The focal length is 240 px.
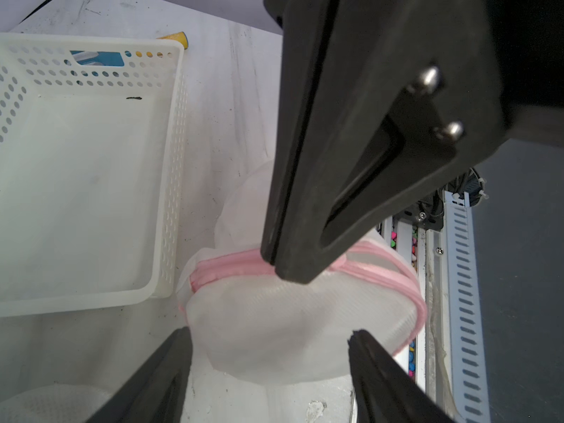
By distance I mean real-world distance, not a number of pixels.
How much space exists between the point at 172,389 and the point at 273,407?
0.221 metres

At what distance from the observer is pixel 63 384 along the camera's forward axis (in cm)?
23.2

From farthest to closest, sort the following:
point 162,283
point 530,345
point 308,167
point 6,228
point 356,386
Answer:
1. point 530,345
2. point 6,228
3. point 162,283
4. point 356,386
5. point 308,167

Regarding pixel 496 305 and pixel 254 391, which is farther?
pixel 496 305

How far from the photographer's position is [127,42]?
32.7 centimetres

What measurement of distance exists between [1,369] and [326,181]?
371 millimetres

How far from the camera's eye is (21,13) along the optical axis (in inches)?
17.01

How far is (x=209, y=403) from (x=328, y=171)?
27.9 cm

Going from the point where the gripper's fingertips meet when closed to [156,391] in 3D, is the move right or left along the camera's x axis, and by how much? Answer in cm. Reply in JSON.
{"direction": "left", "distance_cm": 3.2}

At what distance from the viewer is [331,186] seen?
0.065m

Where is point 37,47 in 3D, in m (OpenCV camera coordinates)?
(-0.339, -0.213, 0.314)

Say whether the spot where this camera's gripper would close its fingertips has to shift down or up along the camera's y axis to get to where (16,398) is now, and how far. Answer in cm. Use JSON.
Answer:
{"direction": "down", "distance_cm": 9.5}

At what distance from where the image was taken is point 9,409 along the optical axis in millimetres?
176

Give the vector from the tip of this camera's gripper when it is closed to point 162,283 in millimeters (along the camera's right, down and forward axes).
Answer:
(-115, 18, 136)

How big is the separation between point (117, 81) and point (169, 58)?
9.7 centimetres

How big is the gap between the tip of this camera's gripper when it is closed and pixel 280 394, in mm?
206

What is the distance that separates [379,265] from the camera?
12.5 centimetres

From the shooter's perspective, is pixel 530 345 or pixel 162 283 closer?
pixel 162 283

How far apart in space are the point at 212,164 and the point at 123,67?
0.638 feet

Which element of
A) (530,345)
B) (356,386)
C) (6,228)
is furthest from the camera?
(530,345)

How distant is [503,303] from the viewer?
1.076 ft

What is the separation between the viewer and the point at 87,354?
0.245 meters

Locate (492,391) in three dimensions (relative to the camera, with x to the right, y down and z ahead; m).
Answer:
(0.240, 0.192, 0.283)

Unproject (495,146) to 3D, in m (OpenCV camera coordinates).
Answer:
(0.066, -0.019, 0.075)

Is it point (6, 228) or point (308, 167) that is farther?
point (6, 228)

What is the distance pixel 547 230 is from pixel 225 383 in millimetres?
513

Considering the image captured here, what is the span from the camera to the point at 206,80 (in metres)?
0.432
